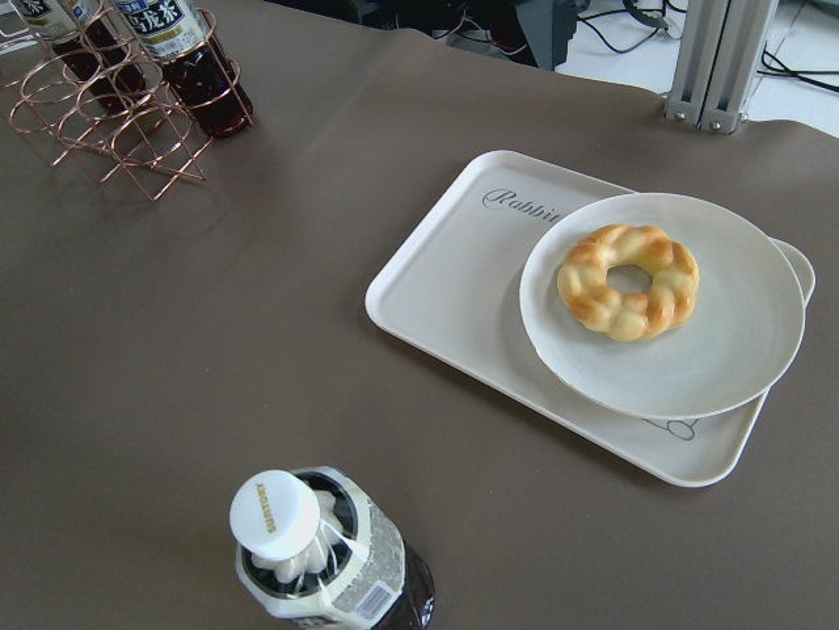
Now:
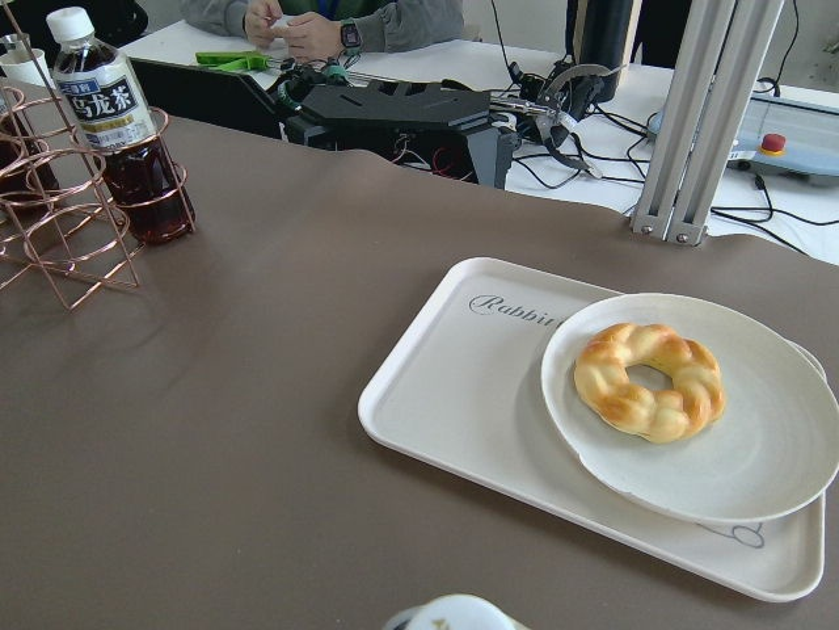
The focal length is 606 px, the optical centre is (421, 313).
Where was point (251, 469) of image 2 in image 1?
[280, 342]
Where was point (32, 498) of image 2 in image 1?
[127, 355]
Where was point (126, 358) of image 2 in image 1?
[194, 245]
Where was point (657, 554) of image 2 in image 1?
[591, 437]
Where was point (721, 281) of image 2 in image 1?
[746, 175]
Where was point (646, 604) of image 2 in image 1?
[572, 475]
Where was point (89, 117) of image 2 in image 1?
[145, 31]
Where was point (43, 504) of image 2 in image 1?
[135, 360]
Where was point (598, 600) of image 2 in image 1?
[533, 468]
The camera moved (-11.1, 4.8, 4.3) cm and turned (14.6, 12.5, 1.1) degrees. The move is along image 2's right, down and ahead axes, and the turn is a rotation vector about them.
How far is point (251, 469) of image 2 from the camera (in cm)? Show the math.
In image 1: (280, 342)
Lens distortion: small
Corrected for the turn = (280, 342) rotated by (-14.6, -12.5, -1.1) degrees = (121, 517)
Disparity in x = 121 − 251 = -130 px
Pixels from centre = 121 − 421 = -300 px
Depth = (focal length × move right − pixels from centre × move ahead) / disparity = (606 × (-11.1) − (-300) × 4.3) / (-130) = (-6726.6 − (-1290)) / (-130) = -5436.6 / (-130) = 41.8 cm
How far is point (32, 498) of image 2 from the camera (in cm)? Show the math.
In image 1: (127, 355)
Lens distortion: small
Corrected for the turn = (127, 355) rotated by (-14.6, -12.5, -1.1) degrees = (-82, 545)
Disparity in x = -82 − 32 = -114 px
Pixels from centre = -82 − 421 = -503 px
Depth = (focal length × move right − pixels from centre × move ahead) / disparity = (606 × (-11.1) − (-503) × 4.3) / (-114) = (-6726.6 − (-2162.9)) / (-114) = -4563.7 / (-114) = 40.0 cm
